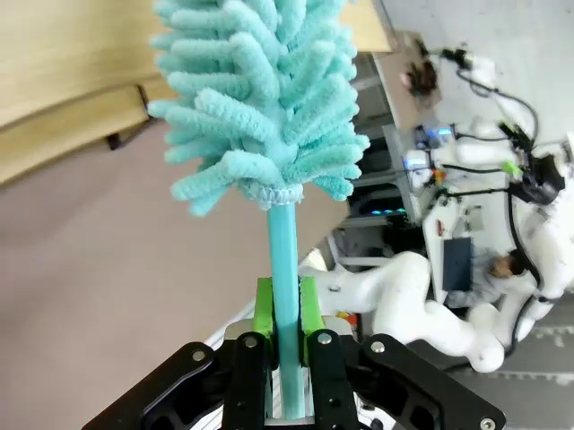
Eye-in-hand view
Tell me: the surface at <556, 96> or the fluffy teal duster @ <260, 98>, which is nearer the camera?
fluffy teal duster @ <260, 98>
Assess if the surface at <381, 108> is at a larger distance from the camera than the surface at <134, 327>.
yes
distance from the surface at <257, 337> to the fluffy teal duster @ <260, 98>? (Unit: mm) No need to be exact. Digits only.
82
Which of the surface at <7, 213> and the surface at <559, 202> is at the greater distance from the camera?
surface at <559, 202>
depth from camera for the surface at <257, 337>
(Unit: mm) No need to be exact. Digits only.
110
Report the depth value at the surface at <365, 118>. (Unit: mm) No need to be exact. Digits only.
2864
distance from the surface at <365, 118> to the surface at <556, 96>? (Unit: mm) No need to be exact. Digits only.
1910
